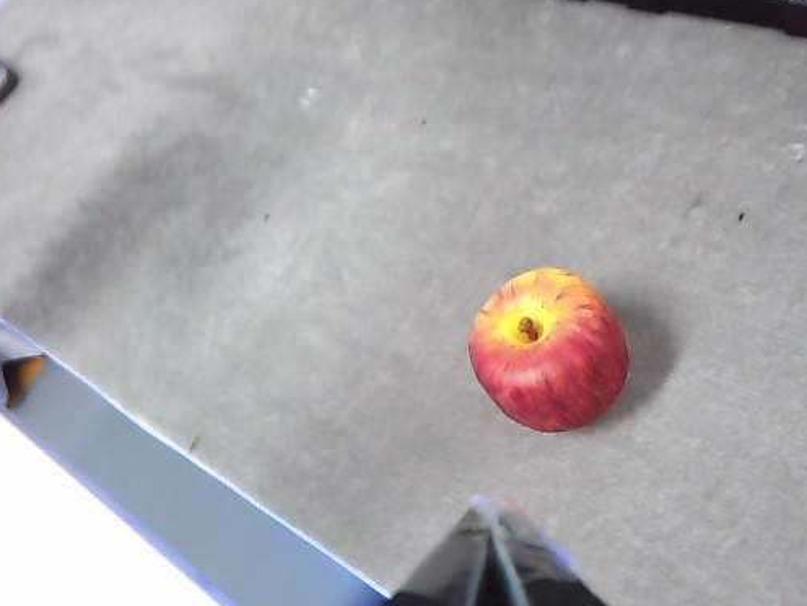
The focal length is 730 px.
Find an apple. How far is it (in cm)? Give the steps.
Pixel: (549, 342)
Opposite edges: (493, 294), (607, 408)
Span in the image = sqrt((607 - 493)**2 + (408 - 294)**2) = 161 px
True span ~ 7.3 cm
Depth = focal length * true span / span in the image = 730 * 7.3 / 161 = 33.1 cm
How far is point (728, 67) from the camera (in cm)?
42.3
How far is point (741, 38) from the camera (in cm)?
42.9
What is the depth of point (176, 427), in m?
0.44
